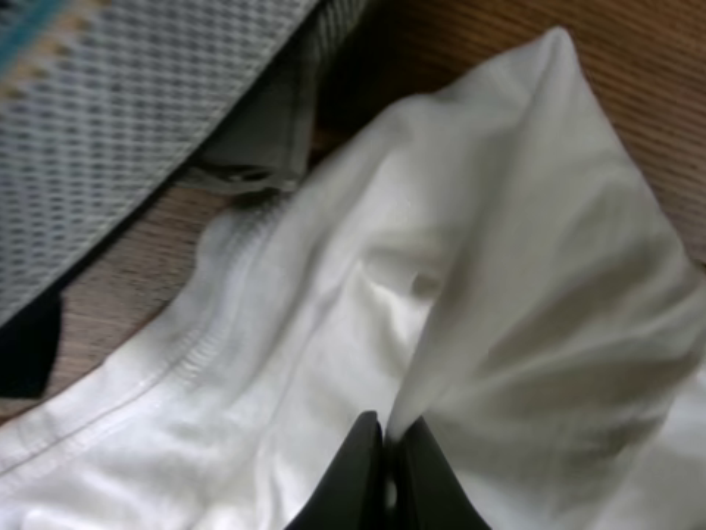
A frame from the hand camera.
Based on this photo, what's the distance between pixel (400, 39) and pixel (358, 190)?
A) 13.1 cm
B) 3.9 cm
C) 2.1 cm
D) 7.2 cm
B
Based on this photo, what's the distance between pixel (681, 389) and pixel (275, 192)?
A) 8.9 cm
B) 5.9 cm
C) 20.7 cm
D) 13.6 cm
D
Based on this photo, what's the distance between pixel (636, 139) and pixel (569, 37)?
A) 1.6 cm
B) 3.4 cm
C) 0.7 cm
B
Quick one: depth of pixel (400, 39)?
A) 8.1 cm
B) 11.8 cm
B
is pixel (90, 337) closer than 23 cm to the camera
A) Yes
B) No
A
